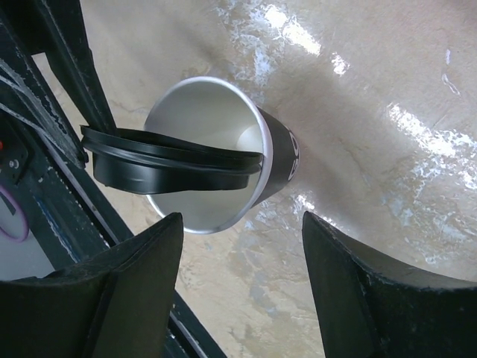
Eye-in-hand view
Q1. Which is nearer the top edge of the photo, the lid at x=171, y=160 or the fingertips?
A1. the lid at x=171, y=160

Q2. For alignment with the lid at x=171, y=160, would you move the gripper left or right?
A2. left

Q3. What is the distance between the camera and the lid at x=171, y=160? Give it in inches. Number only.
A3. 4.7

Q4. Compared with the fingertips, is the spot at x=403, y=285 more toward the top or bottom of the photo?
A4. bottom

